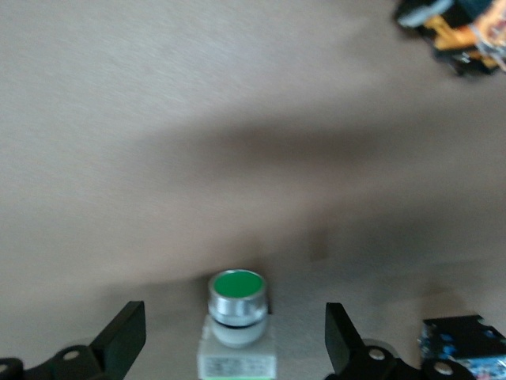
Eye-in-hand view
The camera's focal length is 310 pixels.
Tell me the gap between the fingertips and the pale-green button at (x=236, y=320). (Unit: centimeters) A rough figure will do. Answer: Around 2 centimeters
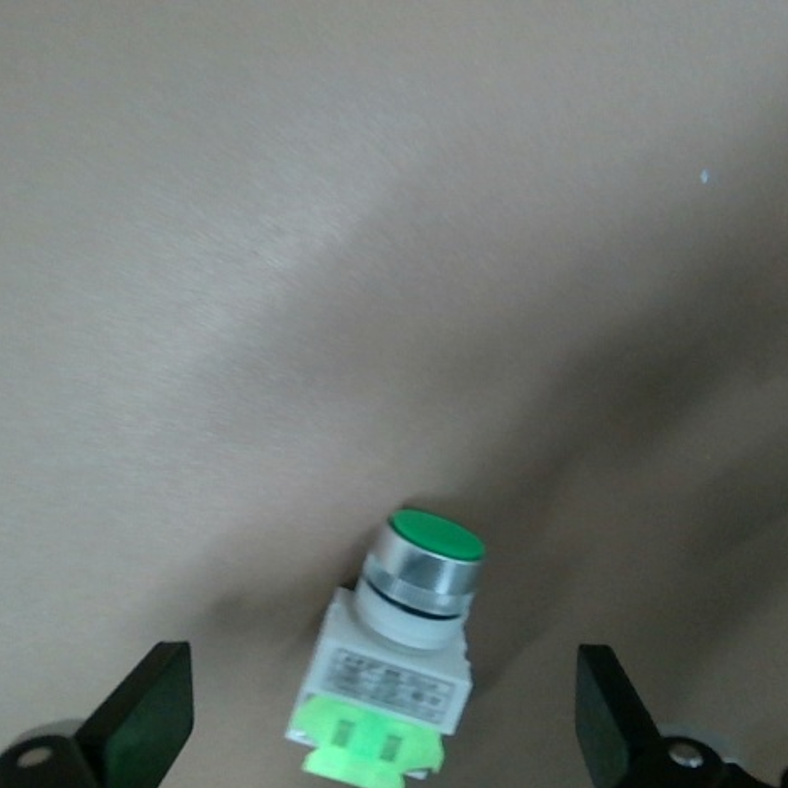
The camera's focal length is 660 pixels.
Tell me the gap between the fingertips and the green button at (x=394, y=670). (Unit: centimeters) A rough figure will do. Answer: Around 1 centimeter
